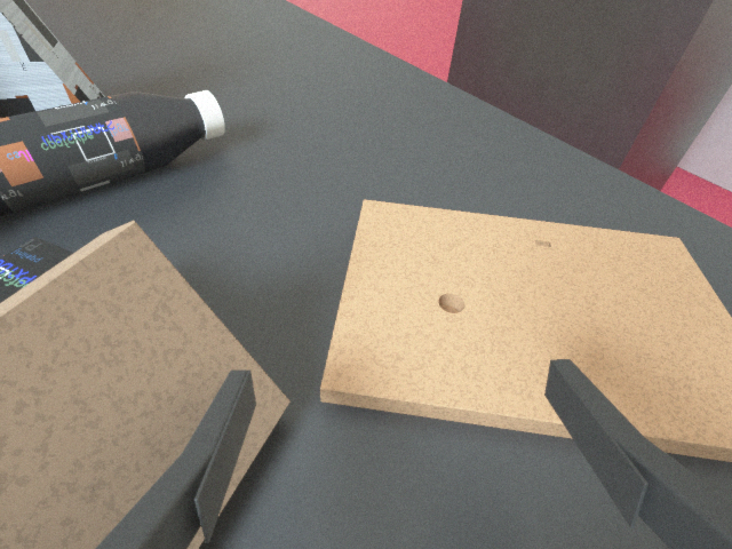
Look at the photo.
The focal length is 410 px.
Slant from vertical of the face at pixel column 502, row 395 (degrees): 90
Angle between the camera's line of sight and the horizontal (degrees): 45
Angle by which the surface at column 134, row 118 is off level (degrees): 45
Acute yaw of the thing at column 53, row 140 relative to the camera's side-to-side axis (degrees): 41
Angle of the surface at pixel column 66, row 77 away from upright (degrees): 21
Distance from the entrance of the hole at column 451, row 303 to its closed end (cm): 0.9
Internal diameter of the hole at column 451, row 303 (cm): 1.2
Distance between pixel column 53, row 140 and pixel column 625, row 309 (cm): 30.3
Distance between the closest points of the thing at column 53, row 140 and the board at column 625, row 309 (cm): 11.6
